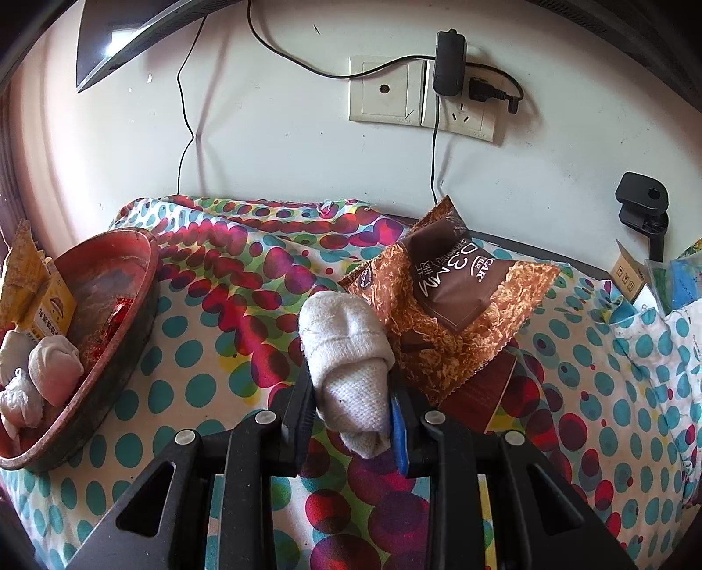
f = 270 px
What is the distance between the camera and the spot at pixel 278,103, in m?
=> 0.272
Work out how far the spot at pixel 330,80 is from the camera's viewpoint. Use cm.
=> 23.9
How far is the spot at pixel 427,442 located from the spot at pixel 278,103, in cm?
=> 37.3
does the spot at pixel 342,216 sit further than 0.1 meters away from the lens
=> yep
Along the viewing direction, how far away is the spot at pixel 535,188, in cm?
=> 25.2
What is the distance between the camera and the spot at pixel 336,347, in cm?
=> 10.2
